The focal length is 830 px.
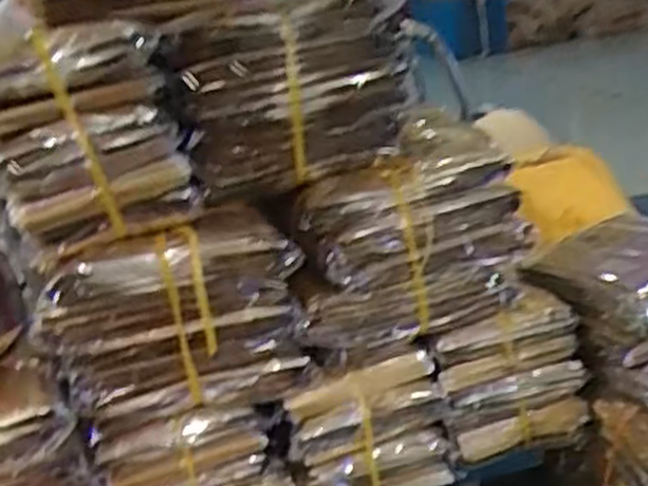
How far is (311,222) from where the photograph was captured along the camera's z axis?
124.4 cm

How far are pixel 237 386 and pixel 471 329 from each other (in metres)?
0.397

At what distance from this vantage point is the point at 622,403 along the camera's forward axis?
1420 millimetres

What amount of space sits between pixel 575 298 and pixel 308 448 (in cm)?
52.8

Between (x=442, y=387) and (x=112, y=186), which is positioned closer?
(x=112, y=186)

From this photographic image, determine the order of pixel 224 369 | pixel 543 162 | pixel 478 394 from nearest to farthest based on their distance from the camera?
pixel 224 369 → pixel 478 394 → pixel 543 162

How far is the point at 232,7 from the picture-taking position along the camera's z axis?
1.084 m

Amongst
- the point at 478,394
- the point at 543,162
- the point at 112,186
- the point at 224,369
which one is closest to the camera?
the point at 112,186

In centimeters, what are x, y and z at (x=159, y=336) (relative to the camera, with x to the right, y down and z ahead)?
(-23.7, 13.5, 120.7)

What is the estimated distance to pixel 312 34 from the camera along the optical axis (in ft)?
3.808

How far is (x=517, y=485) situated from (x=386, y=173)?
0.745 meters

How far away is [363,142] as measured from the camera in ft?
4.204

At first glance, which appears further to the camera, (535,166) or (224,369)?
(535,166)

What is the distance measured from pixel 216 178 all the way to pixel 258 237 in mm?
139

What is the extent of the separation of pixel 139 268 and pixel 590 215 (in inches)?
52.79

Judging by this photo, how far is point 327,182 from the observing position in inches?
50.48

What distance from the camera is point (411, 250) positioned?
1.296 meters

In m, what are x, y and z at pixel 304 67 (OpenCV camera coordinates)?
(-0.027, -0.249, 1.182)

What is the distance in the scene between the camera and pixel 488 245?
4.453ft

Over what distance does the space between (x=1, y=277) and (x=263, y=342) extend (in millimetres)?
691

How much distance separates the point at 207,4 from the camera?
42.26 inches

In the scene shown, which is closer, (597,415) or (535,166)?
(597,415)

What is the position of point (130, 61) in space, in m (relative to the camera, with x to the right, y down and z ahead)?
(-0.239, -0.224, 1.038)
